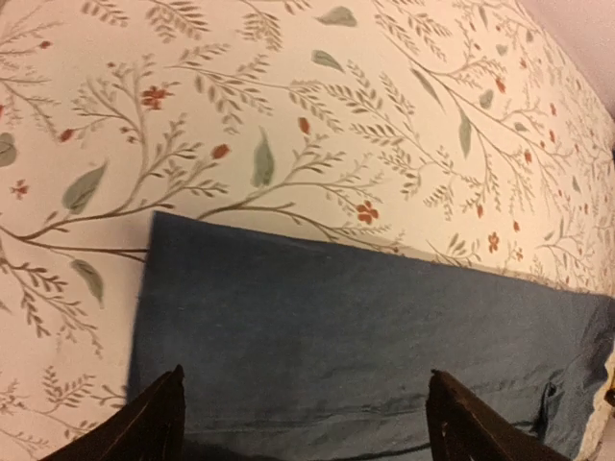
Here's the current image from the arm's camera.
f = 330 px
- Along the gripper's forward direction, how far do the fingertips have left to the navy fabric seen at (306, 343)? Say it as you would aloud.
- seven centimetres
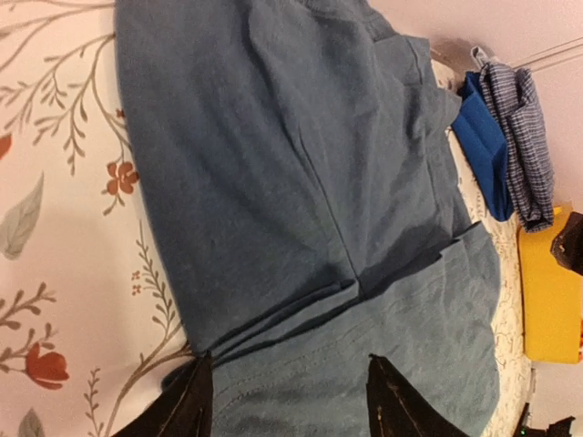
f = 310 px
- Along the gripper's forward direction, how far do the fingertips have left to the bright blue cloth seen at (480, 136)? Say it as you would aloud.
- twenty-five centimetres
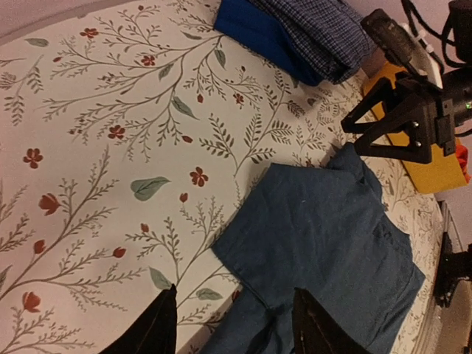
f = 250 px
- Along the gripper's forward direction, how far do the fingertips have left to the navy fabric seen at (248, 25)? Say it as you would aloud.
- twenty-eight centimetres
